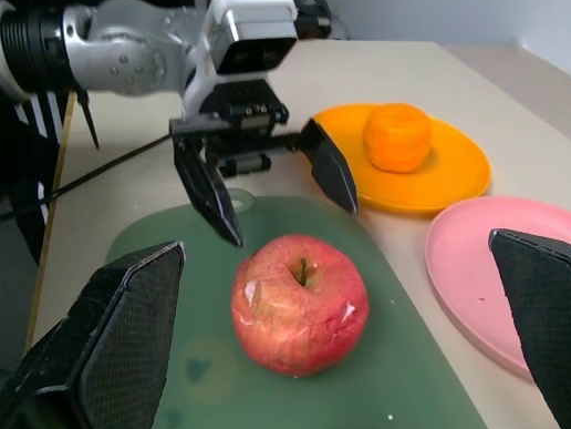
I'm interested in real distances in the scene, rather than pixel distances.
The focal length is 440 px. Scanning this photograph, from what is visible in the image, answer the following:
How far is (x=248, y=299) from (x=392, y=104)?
0.29 m

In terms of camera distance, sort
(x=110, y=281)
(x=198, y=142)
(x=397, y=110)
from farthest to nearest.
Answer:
1. (x=397, y=110)
2. (x=198, y=142)
3. (x=110, y=281)

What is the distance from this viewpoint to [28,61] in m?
0.30

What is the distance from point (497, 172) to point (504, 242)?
425 mm

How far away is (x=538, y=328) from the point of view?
0.08 meters

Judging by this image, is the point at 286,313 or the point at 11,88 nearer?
the point at 286,313

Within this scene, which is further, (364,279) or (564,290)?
(364,279)

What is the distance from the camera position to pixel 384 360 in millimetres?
277

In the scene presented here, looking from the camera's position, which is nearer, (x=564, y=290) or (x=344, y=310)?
(x=564, y=290)

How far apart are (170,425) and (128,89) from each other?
227mm

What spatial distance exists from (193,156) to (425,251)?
195 mm

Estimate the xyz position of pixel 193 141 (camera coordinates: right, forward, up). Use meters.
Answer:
(-0.056, 0.269, 0.045)

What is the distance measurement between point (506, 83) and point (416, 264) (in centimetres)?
49.6

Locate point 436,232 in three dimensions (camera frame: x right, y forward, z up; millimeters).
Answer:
(130, 372, -15)

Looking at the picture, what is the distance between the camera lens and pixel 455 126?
0.55 m

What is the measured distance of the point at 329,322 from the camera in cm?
23.1

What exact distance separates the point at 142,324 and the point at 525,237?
0.252ft

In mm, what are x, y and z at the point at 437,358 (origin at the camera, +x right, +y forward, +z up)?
(100, 282, -95)

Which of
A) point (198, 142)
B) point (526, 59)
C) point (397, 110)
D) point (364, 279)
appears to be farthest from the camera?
point (526, 59)

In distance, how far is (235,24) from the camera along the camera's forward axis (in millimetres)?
231

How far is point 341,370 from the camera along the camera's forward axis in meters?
0.27

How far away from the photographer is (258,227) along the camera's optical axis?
36.1 centimetres

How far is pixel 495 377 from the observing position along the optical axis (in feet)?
0.90
